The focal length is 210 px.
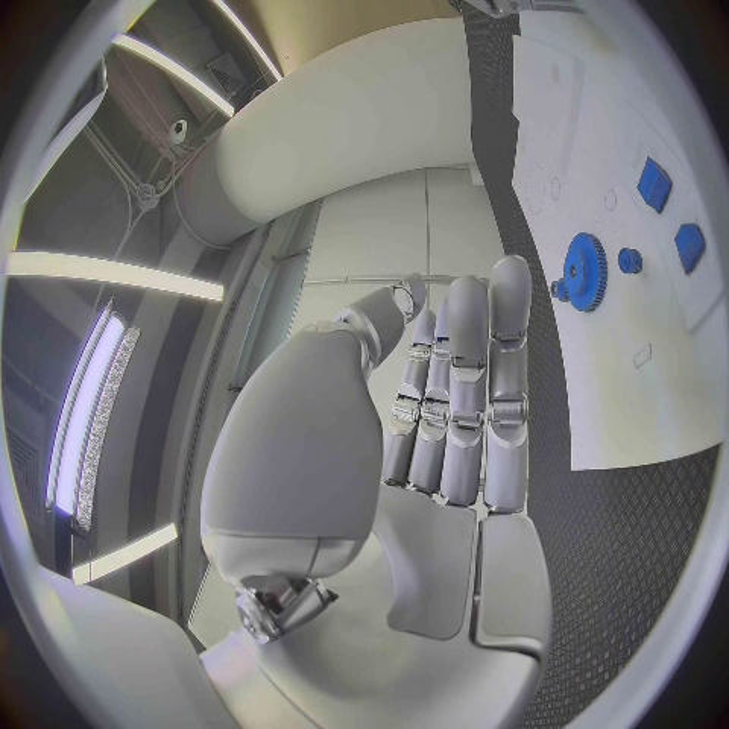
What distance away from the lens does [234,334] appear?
140.3 centimetres

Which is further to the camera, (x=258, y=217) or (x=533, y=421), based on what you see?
(x=258, y=217)

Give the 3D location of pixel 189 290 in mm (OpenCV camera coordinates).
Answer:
(-1133, -387, 988)

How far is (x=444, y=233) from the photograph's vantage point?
3.665ft

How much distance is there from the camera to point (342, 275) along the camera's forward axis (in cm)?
124.9

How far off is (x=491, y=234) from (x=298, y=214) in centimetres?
180.5

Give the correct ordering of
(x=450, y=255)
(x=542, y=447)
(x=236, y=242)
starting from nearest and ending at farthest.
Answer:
1. (x=542, y=447)
2. (x=450, y=255)
3. (x=236, y=242)

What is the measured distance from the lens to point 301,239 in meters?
1.727

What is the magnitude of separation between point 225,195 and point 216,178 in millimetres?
130

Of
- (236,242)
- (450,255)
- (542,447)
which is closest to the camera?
(542,447)

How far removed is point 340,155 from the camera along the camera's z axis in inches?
39.48

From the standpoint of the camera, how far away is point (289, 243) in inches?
70.75

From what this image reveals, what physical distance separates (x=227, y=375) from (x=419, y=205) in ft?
5.612

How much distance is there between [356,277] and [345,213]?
1.863 feet

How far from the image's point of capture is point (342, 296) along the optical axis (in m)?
1.200

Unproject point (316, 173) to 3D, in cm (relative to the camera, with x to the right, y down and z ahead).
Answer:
(-33.3, -100.7, 110.0)

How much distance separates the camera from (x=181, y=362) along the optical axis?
1.228 metres

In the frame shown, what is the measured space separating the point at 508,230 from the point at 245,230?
6.026 feet

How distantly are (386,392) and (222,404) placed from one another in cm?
124.6

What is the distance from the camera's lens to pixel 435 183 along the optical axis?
1262 millimetres

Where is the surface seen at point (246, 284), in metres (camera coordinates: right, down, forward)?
(-0.997, -0.543, 1.483)

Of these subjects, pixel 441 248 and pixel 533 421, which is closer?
pixel 533 421
